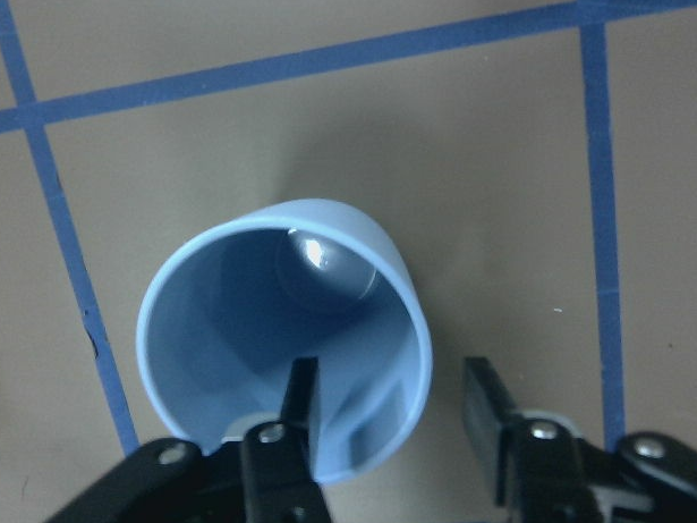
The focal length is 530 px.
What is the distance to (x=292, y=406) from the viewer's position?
0.413 ft

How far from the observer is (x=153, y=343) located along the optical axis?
5.60 inches

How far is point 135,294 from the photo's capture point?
25.0 cm

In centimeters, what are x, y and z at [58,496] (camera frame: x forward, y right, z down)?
(28.5, -15.5, 12.6)

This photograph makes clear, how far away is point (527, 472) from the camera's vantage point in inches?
3.67

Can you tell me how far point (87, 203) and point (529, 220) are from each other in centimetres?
19.6

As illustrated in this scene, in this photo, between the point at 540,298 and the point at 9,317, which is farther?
the point at 9,317

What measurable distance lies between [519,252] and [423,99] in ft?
0.25

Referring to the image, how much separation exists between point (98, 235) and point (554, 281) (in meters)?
0.21

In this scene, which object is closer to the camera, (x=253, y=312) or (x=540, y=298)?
(x=253, y=312)

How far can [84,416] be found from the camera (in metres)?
0.27

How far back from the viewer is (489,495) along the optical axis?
263 mm

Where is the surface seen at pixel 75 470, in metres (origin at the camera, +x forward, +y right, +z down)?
(0.279, -0.143, 0.109)

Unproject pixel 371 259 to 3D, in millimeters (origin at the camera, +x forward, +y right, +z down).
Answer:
(130, 6, -1)

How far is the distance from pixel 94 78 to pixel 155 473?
0.612 feet

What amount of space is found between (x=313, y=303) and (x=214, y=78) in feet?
0.35

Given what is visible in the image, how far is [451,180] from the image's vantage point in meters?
0.22

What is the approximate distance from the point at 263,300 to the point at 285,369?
3.5 centimetres

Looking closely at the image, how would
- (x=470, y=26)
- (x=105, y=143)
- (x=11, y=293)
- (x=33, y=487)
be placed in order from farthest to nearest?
(x=33, y=487)
(x=11, y=293)
(x=105, y=143)
(x=470, y=26)

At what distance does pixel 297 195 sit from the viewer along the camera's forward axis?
0.759 ft

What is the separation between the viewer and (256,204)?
234mm

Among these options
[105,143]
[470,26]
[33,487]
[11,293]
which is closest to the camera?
[470,26]

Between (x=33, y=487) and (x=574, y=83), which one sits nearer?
(x=574, y=83)
